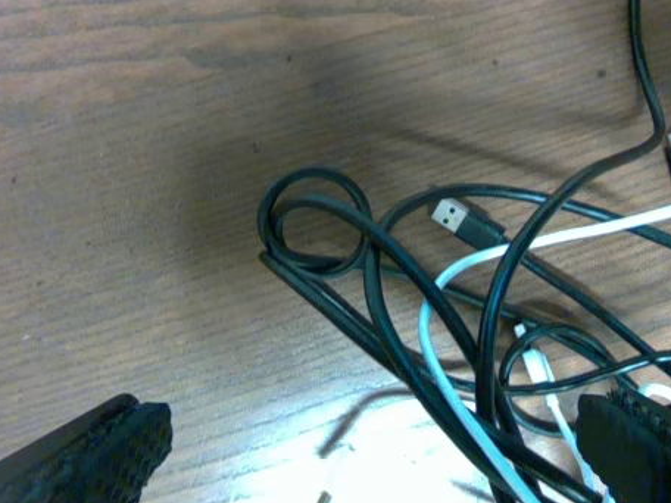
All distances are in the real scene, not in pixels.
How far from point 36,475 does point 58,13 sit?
0.205 m

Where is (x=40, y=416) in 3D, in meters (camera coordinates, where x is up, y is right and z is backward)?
(-0.064, -0.114, -0.193)

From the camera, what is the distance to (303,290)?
0.657 feet

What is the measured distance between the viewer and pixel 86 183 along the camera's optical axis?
0.662ft

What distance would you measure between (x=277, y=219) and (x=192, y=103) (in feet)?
0.200

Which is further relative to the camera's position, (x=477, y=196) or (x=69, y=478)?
(x=477, y=196)

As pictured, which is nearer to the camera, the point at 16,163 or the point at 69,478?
the point at 69,478

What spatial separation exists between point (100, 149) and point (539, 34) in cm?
20.0

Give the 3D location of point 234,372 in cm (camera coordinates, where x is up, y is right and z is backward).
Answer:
(-4.9, -4.0, -19.7)

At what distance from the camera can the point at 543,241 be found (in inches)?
8.06

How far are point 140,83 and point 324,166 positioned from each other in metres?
0.084

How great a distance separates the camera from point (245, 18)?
211mm

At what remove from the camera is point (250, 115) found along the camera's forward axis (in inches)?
8.14

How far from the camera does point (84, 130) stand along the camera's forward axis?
204mm

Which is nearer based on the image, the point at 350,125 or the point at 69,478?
the point at 69,478

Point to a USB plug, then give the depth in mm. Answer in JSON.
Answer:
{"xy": [448, 215], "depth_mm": 204}

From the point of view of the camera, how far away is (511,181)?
0.684 feet

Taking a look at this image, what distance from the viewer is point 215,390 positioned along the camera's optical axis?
19.6cm
